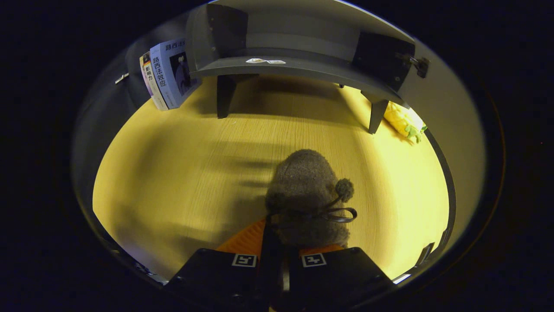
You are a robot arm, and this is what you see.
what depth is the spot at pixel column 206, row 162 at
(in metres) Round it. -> 0.19
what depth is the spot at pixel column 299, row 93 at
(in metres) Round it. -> 0.32
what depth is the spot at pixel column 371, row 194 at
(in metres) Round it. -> 0.19
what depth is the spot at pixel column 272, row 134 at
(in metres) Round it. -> 0.23
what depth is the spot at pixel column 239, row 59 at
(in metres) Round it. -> 0.16
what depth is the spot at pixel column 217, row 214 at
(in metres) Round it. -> 0.16
